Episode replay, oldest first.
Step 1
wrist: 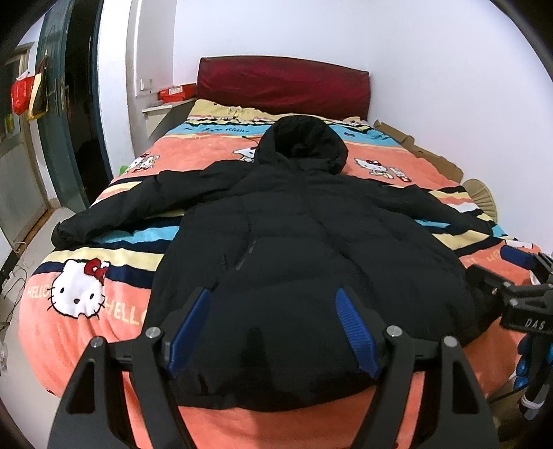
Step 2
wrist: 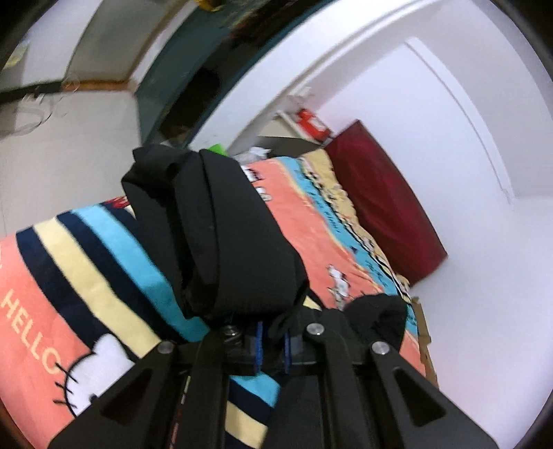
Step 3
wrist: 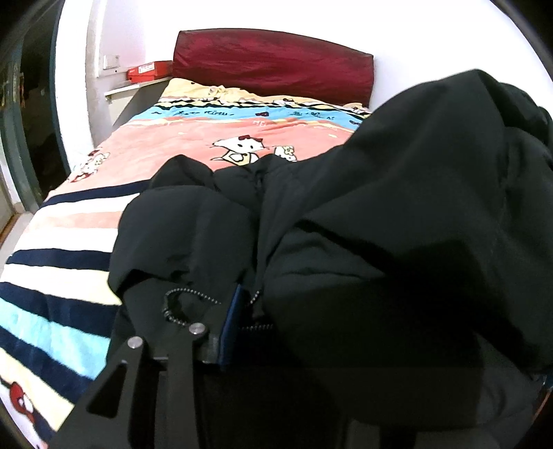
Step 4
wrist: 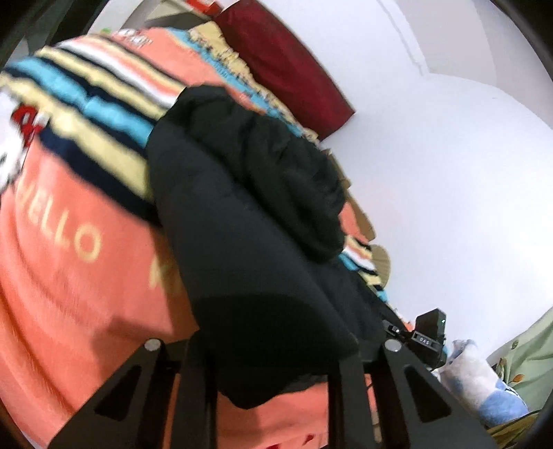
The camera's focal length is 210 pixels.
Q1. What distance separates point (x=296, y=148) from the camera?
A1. 336 millimetres

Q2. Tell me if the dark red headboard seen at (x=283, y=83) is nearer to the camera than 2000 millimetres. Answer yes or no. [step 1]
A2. yes

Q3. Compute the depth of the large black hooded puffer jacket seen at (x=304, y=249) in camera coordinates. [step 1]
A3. 283 millimetres

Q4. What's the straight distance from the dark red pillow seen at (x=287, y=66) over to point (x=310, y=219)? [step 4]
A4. 1575 millimetres

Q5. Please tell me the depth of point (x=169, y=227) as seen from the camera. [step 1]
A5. 383 millimetres

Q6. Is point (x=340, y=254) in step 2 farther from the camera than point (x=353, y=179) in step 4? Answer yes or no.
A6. no

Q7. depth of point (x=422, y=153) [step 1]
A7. 956 millimetres

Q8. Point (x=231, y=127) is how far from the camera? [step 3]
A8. 644 millimetres

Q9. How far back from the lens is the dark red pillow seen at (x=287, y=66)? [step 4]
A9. 1250 millimetres

